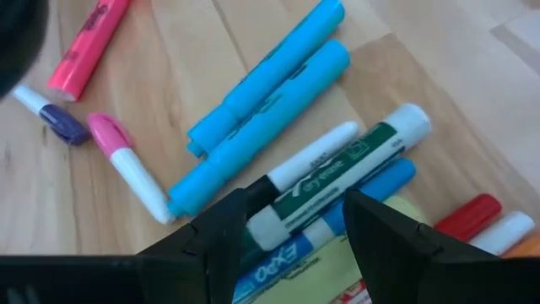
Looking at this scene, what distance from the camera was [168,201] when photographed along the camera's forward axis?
0.135 meters

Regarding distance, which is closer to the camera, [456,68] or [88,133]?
[456,68]

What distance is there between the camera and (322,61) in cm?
14.4

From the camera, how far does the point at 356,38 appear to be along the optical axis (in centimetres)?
16.7

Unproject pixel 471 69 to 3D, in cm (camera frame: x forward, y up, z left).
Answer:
(14.6, 4.6, -10.7)

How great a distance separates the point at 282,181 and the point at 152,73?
123 mm

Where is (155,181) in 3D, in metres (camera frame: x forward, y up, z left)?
(0.150, -0.015, 0.064)

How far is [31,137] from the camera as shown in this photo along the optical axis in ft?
0.588

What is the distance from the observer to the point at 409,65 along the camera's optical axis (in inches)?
6.03

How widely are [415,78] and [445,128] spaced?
3.3cm

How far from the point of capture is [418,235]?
0.225 feet

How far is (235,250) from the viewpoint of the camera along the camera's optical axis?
0.283 ft

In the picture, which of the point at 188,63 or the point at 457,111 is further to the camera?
the point at 188,63

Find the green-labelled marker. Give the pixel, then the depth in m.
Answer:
(287, 207), 0.118 m

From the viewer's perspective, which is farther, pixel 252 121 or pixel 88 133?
pixel 88 133

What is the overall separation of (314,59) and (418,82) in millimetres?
59

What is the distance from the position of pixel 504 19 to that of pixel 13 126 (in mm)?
318

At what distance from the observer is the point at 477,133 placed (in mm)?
131

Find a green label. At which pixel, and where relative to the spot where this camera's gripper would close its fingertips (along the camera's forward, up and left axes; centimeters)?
[350, 169], offset (0.9, 1.3, -2.4)
